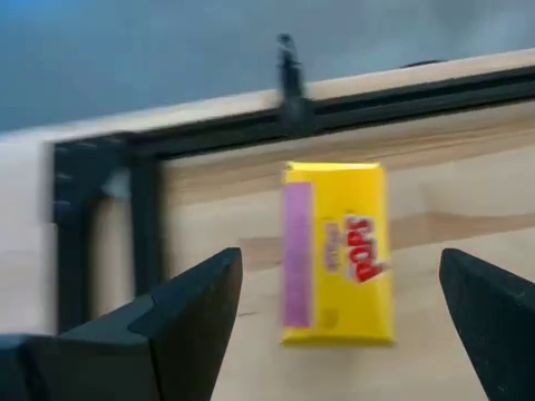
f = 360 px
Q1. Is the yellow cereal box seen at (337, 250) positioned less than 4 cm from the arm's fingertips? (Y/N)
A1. Y.

